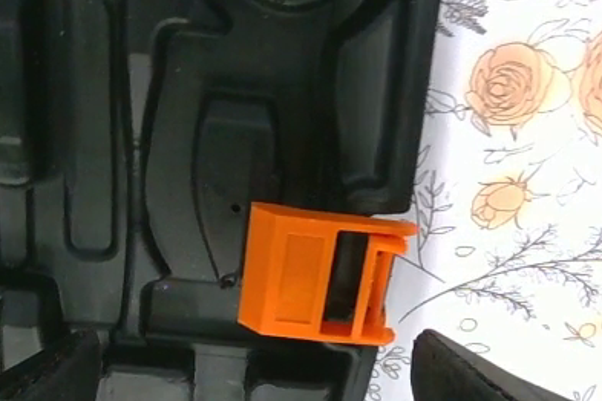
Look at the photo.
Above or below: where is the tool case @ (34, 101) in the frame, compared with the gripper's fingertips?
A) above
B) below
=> A
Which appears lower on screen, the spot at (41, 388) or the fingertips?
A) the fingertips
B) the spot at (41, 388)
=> B
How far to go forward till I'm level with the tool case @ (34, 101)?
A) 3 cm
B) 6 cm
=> B
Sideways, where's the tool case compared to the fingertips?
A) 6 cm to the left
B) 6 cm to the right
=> A
